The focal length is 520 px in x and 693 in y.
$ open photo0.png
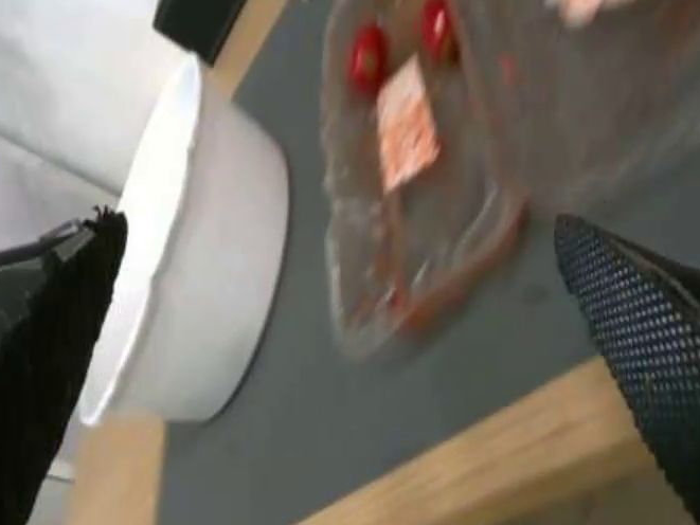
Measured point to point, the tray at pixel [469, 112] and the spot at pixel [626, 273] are 7 inches apart.
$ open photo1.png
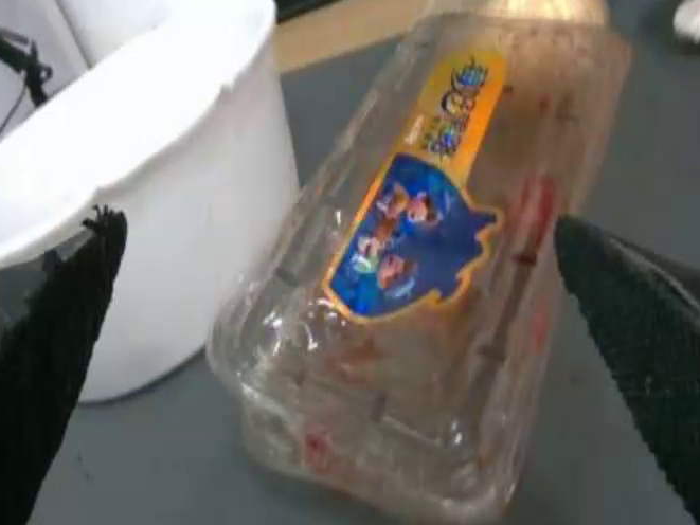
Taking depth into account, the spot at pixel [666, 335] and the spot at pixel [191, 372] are 9 inches apart.
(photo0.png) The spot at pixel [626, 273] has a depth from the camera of 4 inches.
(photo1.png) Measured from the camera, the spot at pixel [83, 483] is 10 inches away.
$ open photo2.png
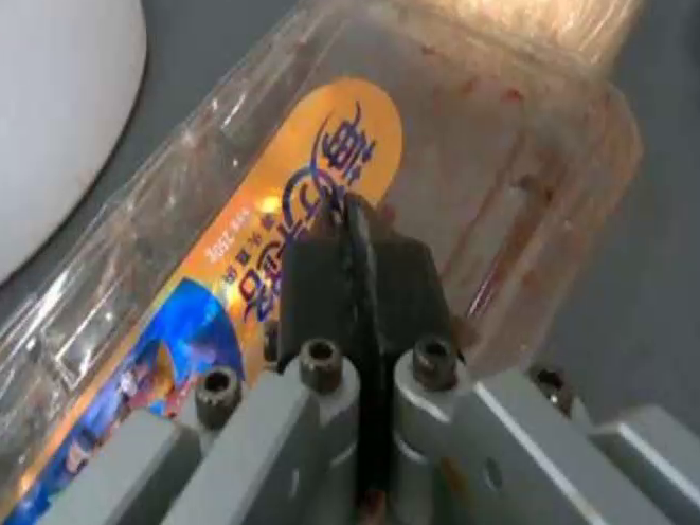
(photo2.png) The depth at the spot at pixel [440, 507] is 4 inches.
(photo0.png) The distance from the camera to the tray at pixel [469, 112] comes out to 10 inches.
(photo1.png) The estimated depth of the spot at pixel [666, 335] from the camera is 4 inches.
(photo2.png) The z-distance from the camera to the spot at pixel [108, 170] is 8 inches.
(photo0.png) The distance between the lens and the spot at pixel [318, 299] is 13 inches.
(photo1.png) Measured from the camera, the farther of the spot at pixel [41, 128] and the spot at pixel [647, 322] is the spot at pixel [41, 128].
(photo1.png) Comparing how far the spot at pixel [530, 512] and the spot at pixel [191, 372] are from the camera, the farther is the spot at pixel [191, 372].
